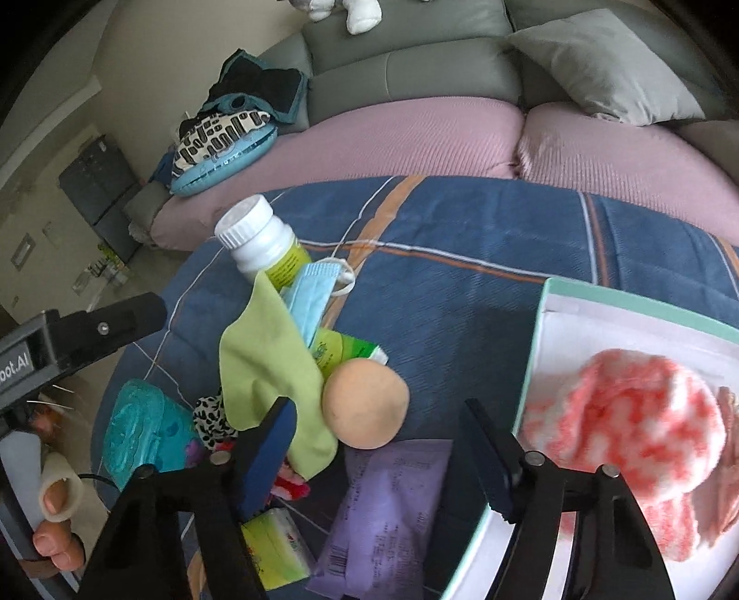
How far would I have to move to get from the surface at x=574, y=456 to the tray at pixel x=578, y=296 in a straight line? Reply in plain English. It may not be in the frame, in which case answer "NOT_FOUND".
approx 95 mm
